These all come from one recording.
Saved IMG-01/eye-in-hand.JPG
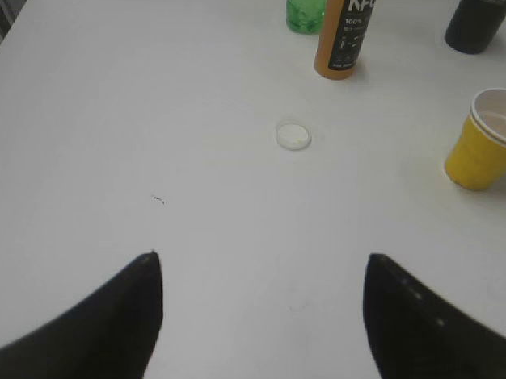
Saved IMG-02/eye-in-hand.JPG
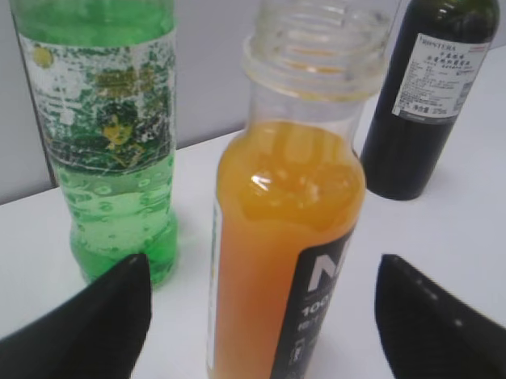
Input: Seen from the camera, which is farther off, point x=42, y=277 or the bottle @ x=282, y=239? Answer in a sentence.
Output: I'd go with point x=42, y=277.
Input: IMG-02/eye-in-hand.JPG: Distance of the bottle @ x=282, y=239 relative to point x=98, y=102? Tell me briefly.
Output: Roughly 9.4 cm in a straight line.
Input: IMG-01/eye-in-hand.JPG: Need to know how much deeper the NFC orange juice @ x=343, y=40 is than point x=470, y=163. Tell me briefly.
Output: Roughly 7.0 cm.
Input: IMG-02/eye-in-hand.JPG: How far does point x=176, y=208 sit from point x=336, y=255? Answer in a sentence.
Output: It comes to 17.9 cm.
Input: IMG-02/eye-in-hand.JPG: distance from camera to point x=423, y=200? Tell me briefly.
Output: Somewhere near 33.8 cm.
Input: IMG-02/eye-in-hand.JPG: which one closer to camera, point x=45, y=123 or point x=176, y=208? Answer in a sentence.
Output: Point x=45, y=123 is nearer.
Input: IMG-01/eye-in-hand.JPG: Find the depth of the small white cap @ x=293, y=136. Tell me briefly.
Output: Roughly 43.8 cm from the viewpoint.
